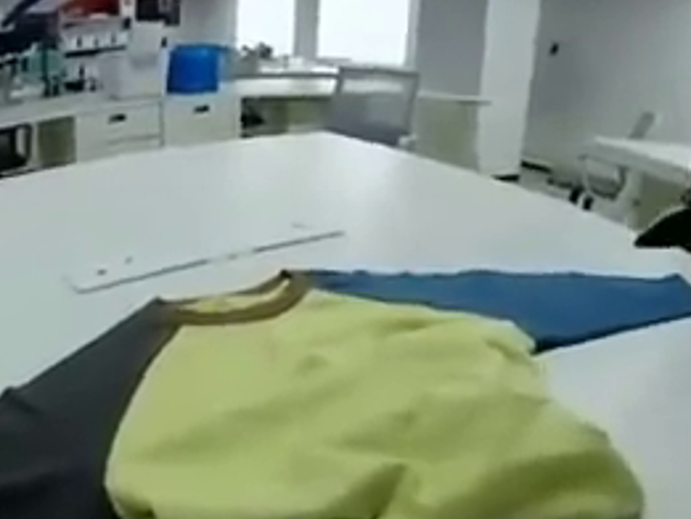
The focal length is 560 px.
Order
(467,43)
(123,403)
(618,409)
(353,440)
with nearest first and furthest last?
(353,440), (123,403), (618,409), (467,43)

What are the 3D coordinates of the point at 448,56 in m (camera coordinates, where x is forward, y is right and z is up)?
(4.476, 0.871, 1.735)

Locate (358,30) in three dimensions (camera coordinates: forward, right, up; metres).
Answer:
(5.975, 0.173, 2.611)

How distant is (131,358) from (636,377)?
371 millimetres

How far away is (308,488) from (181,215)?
0.496m

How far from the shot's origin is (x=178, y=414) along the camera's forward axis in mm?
296

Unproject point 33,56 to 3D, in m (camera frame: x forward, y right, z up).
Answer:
(4.945, -3.170, 2.273)

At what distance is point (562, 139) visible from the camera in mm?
5061

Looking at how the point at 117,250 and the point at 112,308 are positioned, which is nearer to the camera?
the point at 112,308

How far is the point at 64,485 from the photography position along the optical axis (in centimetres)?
23.6

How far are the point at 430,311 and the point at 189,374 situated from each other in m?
0.203

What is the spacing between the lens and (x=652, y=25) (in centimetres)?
415.6

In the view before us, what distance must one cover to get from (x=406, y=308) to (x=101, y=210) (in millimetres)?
449

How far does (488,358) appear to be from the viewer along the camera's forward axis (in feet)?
0.940

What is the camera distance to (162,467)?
254 mm

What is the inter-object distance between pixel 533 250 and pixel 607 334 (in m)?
0.200

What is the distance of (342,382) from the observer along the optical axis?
31.0 centimetres

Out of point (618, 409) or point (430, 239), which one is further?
point (430, 239)

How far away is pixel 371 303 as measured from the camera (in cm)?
45.4

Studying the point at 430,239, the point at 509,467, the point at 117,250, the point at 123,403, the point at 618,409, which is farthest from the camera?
the point at 430,239

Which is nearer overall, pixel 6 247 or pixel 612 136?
pixel 6 247

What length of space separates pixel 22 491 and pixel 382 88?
111.15 inches

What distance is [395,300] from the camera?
1.527 ft
